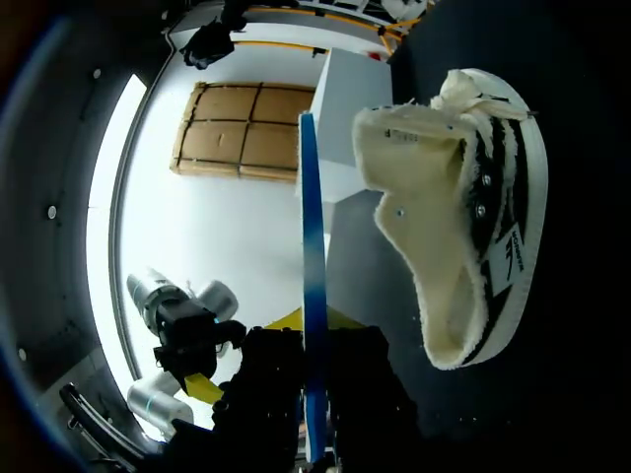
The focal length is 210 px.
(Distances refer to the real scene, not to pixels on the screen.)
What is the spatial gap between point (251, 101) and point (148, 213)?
125.6cm

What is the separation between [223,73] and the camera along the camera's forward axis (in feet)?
4.472

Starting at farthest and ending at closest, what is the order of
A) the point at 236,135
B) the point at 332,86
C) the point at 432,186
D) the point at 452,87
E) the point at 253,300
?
the point at 253,300 > the point at 236,135 > the point at 332,86 > the point at 432,186 > the point at 452,87

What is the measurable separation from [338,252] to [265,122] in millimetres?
1217

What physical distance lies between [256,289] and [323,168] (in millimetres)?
1367

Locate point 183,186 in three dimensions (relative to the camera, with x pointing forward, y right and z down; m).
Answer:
(1.393, -1.048, -0.370)

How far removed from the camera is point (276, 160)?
1362mm

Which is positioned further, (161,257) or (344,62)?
(161,257)

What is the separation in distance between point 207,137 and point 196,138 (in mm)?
98

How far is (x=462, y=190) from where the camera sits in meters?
0.079

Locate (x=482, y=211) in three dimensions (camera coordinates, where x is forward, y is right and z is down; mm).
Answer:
(75, 79, -10)

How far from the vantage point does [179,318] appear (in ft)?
0.627

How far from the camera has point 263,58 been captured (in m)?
1.392

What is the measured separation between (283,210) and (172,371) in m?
1.408

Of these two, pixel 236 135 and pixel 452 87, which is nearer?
pixel 452 87

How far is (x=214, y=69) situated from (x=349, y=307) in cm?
221.3

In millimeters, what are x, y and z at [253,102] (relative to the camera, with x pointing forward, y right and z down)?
(1326, -473, -1001)

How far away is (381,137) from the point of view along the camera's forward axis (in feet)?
0.424

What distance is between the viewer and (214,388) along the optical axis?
123mm

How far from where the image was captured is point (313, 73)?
1439 mm

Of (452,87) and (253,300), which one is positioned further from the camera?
(253,300)

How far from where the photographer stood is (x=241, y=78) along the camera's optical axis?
4.552 feet

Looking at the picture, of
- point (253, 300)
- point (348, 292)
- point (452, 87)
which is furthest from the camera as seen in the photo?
point (253, 300)
